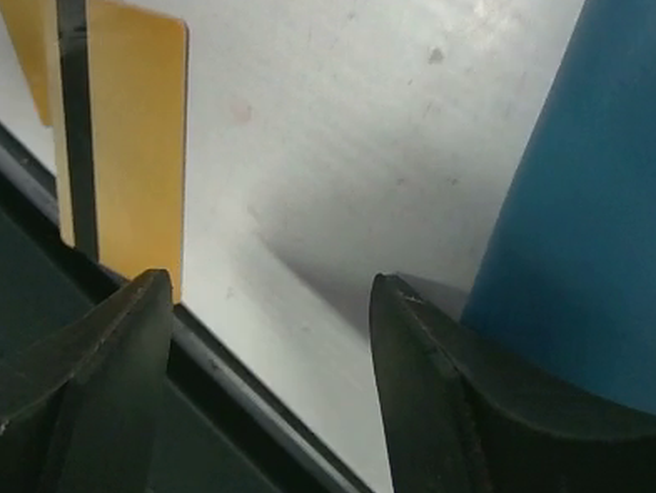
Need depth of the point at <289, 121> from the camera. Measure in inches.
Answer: 5.8 in
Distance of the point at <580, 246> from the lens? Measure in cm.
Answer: 10.7 cm
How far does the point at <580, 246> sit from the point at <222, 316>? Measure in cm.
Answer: 10.9 cm
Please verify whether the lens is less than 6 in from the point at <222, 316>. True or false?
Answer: False
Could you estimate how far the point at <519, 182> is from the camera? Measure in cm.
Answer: 11.3 cm
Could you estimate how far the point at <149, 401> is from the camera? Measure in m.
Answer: 0.122 m
